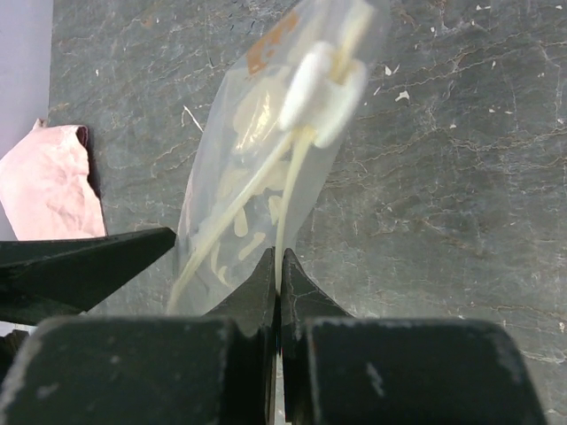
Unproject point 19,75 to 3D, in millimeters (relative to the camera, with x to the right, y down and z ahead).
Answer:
(-472, -247, 612)

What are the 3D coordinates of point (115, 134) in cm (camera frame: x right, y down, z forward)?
(-23.7, -11.3, 48.7)

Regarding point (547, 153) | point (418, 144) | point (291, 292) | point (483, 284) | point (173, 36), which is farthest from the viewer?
point (173, 36)

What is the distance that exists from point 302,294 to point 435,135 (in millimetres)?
220

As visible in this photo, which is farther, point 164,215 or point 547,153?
point 164,215

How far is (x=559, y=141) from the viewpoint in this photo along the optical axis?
22.5 centimetres

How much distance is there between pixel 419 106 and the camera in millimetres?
270

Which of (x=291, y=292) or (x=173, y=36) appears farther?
(x=173, y=36)

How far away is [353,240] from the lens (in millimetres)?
303

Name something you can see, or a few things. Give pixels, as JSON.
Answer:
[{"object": "white slider", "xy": [323, 80]}, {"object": "whitish zipper", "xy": [291, 178]}]

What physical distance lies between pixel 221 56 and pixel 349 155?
0.624ft

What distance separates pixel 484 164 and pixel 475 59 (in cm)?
7.6

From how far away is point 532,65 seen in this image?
9.08 inches

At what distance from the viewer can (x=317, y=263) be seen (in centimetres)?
32.4

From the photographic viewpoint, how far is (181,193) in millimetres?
417

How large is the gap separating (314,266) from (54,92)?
54.7 cm

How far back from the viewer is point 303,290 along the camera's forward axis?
0.096 meters

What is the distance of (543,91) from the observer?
228 mm
